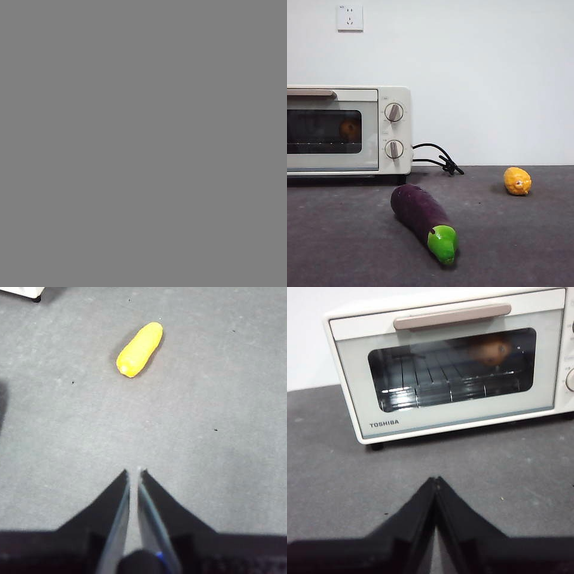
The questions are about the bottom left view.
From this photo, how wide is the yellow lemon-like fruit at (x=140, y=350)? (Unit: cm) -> Side to side, the width of the yellow lemon-like fruit at (x=140, y=350) is about 4.3 cm.
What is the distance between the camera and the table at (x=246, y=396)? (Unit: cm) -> The range from the camera to the table at (x=246, y=396) is 50.9 cm.
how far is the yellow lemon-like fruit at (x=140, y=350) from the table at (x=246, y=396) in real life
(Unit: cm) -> The estimated distance from the yellow lemon-like fruit at (x=140, y=350) to the table at (x=246, y=396) is 20.4 cm.
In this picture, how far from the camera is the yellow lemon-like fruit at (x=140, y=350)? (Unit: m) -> Relative to the camera, the yellow lemon-like fruit at (x=140, y=350) sits at a depth of 0.478 m.
